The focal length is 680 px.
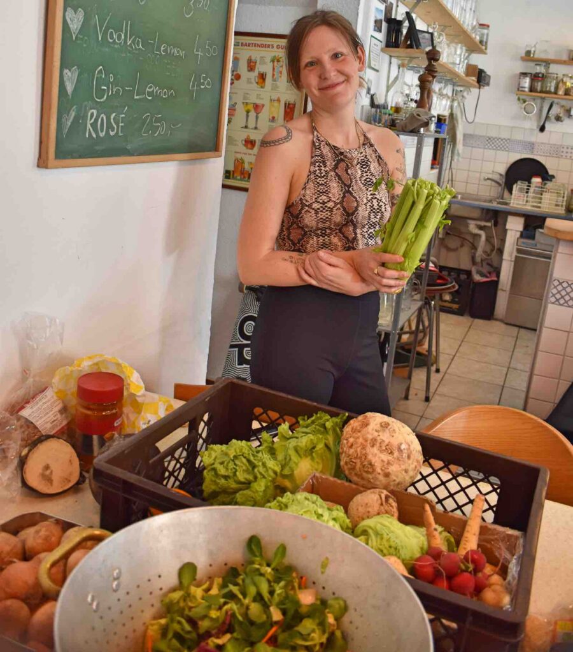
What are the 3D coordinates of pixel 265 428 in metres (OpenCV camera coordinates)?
(-0.04, 0.21, 1.38)

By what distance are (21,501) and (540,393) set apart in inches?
115

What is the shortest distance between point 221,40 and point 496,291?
16.1ft

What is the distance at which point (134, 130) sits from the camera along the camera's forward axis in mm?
1797

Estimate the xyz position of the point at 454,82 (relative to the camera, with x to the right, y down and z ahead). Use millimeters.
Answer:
(1598, -2319, 6449)

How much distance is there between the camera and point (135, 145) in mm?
1816

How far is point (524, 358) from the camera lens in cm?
552

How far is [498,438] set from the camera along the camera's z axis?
1.78 meters

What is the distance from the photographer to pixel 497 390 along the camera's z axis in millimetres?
4820

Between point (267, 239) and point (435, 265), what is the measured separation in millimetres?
3483

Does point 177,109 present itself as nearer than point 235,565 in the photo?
No

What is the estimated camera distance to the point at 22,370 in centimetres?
159

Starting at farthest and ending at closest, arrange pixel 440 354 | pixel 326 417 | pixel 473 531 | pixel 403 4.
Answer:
pixel 440 354, pixel 403 4, pixel 326 417, pixel 473 531

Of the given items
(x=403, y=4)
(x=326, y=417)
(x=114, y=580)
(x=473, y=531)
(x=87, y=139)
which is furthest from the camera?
(x=403, y=4)

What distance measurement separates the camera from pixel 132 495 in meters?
1.00

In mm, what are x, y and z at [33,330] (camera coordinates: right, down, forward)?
(-586, 11, 1567)

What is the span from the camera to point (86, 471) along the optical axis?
1420 mm

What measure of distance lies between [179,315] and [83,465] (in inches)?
37.3

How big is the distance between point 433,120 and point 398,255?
12.0 ft

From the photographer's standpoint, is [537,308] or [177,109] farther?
[537,308]

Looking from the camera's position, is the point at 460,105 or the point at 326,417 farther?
the point at 460,105

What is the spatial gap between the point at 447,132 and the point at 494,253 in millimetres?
1431

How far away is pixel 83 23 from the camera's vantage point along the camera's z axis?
151cm
